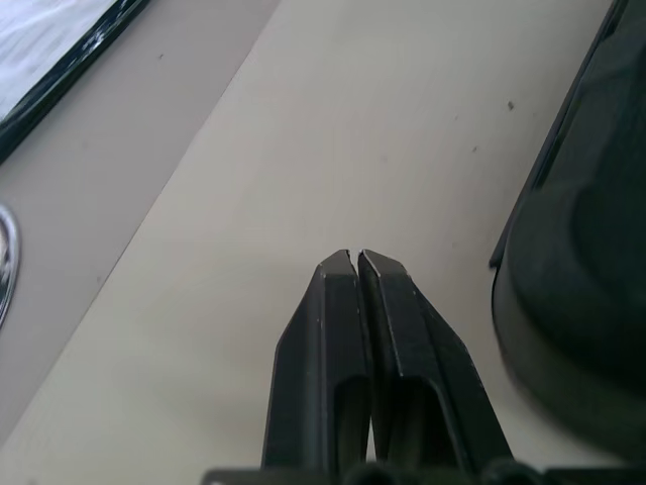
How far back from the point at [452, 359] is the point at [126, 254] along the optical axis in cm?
12.8 centimeters

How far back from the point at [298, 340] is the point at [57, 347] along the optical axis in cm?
11.2 centimeters

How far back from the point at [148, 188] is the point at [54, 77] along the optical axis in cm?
7.3 centimeters

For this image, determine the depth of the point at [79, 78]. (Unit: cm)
30.3 centimeters

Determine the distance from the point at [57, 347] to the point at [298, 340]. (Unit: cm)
16.4 centimeters

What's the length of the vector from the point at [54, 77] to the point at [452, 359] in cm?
33.6 centimeters

